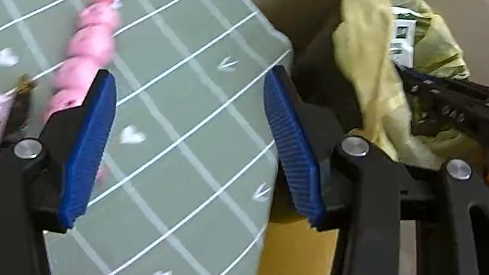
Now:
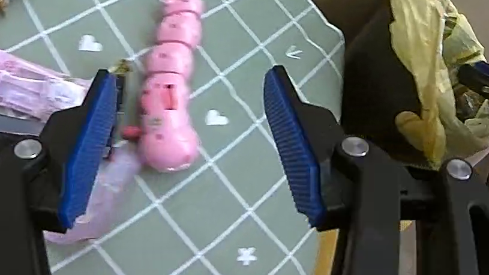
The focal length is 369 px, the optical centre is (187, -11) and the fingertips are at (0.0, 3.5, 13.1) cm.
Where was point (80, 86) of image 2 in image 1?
out of view
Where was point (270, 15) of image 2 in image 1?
[203, 24]
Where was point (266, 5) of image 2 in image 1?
[200, 14]
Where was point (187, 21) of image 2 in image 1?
[97, 35]
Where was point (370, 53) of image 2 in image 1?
[319, 63]
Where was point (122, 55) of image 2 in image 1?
[32, 69]
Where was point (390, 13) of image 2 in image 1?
[339, 18]
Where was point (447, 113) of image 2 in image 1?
[400, 130]
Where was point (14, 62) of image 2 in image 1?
out of view
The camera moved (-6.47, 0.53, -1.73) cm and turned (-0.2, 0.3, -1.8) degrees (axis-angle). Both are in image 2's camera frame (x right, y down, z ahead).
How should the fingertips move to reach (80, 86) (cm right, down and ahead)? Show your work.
Match in image 1: out of view, so can't triangulate
Depth ≈ 23.5 cm
Right of the camera ≈ -7.2 cm
Down from the camera ≈ 6.5 cm
Offset = (right, down, depth) - fingertips = (-7.2, 6.5, 23.5) - (0.0, 3.5, 13.1) = (-7.2, 3.0, 10.4) cm
Between the fingers? no
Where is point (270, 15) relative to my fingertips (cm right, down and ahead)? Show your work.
Match in image 1: (203, 24)
Lens distortion: small
With the camera's turn undone = (203, 24) rotated by (0.2, -0.3, 1.8) degrees = (200, 23)
Shift in x = 200 - 270 = -70 px
Pixels from centre = 200 - 187 = 13 px
Depth = (focal length * move right - pixels from centre * move ahead) / shift = (369 * (-6.47) - 13 * (-1.73)) / (-70) = (-2387.43 - (-22.49)) / (-70) = -2364.94 / (-70) = 33.8 cm
Right of the camera = (x - centre x) * depth / focal length = (270 - 187) * 33.8 / 369 = 7.6 cm
Down from the camera = (y - centre y) * depth / focal length = (15 - (-11)) * 33.8 / 369 = 2.4 cm
Offset = (right, down, depth) - fingertips = (7.6, 2.4, 33.8) - (0.0, 3.5, 13.1) = (7.6, -1.1, 20.7) cm
Between the fingers? no
